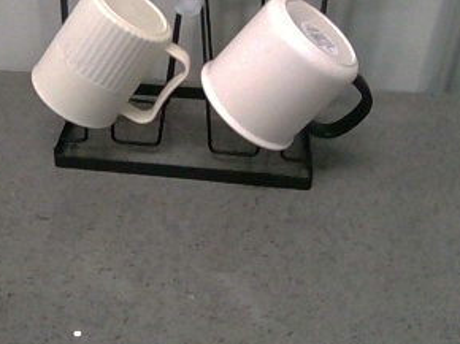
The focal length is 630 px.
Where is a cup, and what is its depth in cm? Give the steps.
Position in the image: (115, 35)
Edges: (73, 123), (155, 6)
Size in the image = √((155 - 73)² + (123 - 6)²) = 143 px
Actual size ≈ 11.5 cm
Distance = focal length × actual size / size in the image = 630 × 11.5 / 143 = 50.7 cm
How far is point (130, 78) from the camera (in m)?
0.50
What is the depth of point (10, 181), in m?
0.55
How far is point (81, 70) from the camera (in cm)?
48.8
